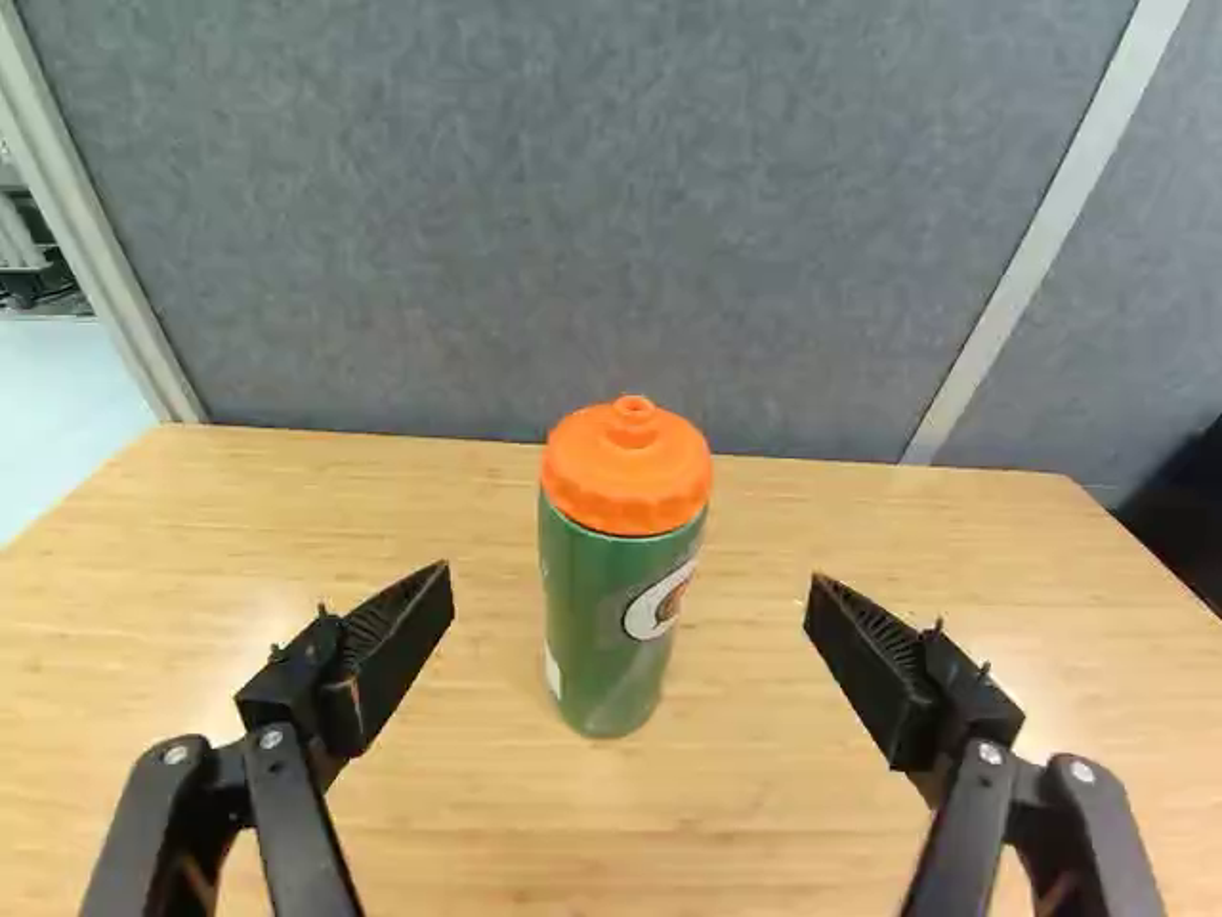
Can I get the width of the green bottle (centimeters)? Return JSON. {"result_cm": 6}
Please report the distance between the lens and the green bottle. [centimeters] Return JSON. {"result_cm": 16}
